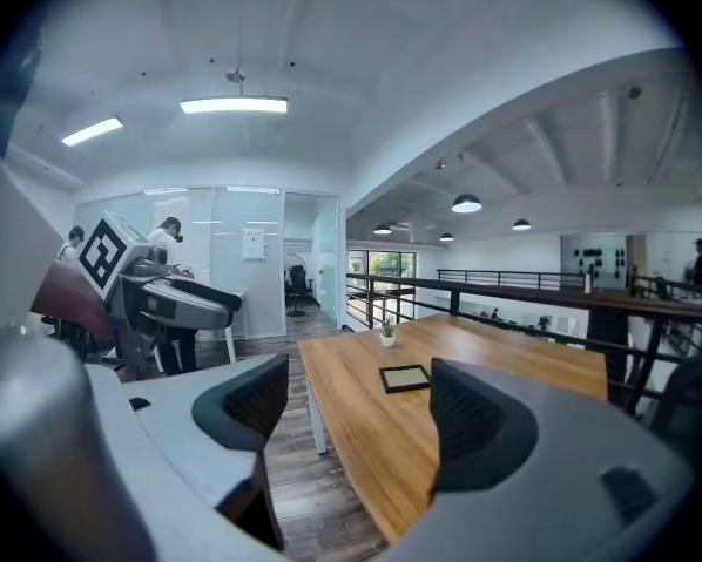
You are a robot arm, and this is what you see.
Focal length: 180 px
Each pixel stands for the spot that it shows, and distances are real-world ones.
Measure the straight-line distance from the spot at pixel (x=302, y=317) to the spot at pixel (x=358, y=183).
2.86 m
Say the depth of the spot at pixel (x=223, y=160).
2.03 m
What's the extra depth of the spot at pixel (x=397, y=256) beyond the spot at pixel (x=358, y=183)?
3.74 m
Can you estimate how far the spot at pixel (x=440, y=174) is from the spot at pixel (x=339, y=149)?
2.48 m
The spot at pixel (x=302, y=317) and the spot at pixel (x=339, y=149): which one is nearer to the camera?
the spot at pixel (x=339, y=149)
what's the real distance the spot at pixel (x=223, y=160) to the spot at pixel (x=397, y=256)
5.68 m
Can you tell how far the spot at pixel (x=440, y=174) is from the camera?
3.50 m
